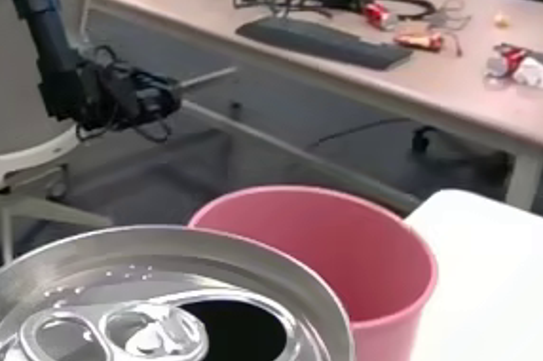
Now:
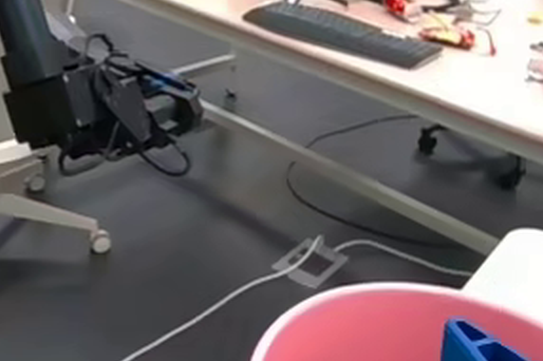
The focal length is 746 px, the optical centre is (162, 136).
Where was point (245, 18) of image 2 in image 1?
[239, 31]
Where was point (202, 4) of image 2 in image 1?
[200, 21]
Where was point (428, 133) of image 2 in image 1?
[420, 134]
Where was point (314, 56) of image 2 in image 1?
[298, 62]
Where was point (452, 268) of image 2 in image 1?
hidden
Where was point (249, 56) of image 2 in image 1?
[254, 67]
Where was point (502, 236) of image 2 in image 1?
hidden
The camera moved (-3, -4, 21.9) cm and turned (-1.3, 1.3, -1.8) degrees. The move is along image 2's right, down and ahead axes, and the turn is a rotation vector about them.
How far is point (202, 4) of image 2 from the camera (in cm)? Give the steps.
Same point in image 1: (200, 21)
Lens distortion: small
Without the rotation = (200, 21) rotated by (1.3, -1.3, 1.8) degrees = (187, 5)
Disparity in x = 187 − 202 = -15 px
Pixels from centre = 187 − 162 = 25 px
Depth = (focal length × move right − pixels from centre × move ahead) ÷ disparity = (746 × (-3) − 25 × 21.9) ÷ (-15) = (-2238 − 547.5) ÷ (-15) = -2785.5 ÷ (-15) = 185.7 cm
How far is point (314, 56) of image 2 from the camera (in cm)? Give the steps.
Same point in image 1: (298, 62)
Lens distortion: small
Without the rotation = (298, 62) rotated by (1.3, -1.3, 1.8) degrees = (283, 49)
Disparity in x = 283 − 314 = -31 px
Pixels from centre = 283 − 162 = 121 px
Depth = (focal length × move right − pixels from centre × move ahead) ÷ disparity = (746 × (-3) − 121 × 21.9) ÷ (-31) = (-2238 − 2649.9) ÷ (-31) = -4887.9 ÷ (-31) = 157.7 cm
